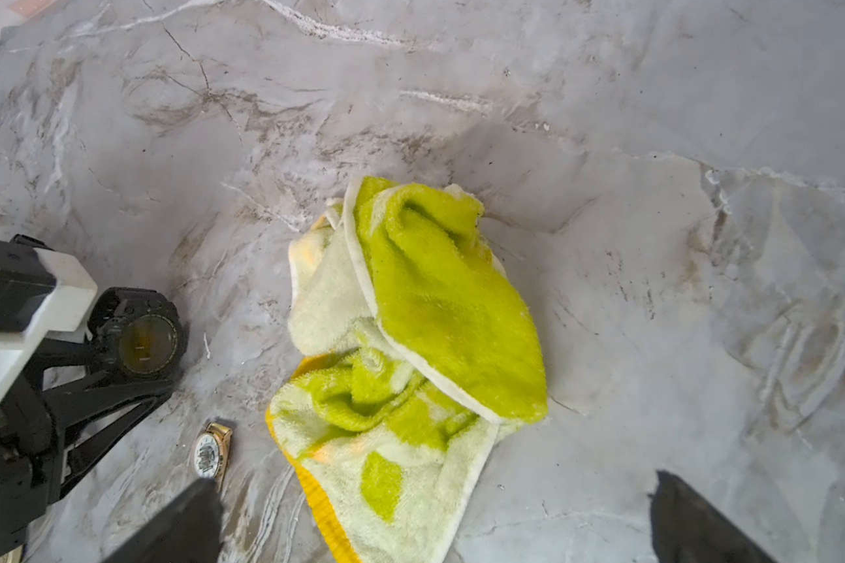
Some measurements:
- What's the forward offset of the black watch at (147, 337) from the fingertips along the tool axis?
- 17.9 cm
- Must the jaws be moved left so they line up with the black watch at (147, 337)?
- yes
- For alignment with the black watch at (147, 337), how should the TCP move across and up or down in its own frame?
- left 20.1 cm, down 9.5 cm
